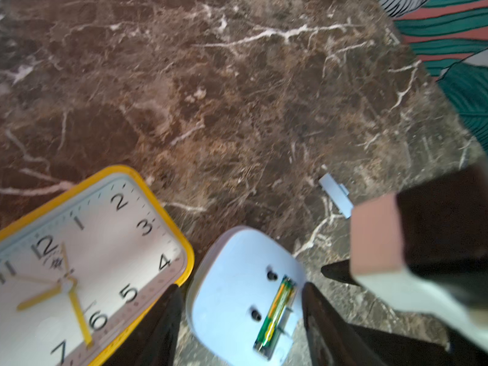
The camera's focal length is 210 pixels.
Q1. From the camera's view, does the green-and-yellow battery located at (268, 334) sit left or right of the gripper?
A1. right

Q2. Which horizontal way, in image terms, does the yellow clock located at (59, 284) need to be moved to align with the gripper?
A2. right

